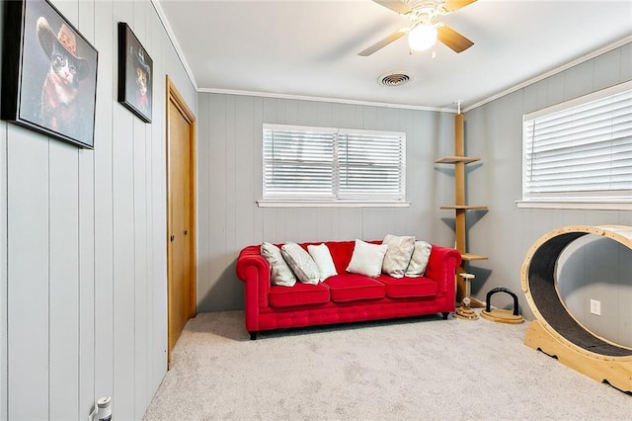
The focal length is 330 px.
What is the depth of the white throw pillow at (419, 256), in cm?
346.3
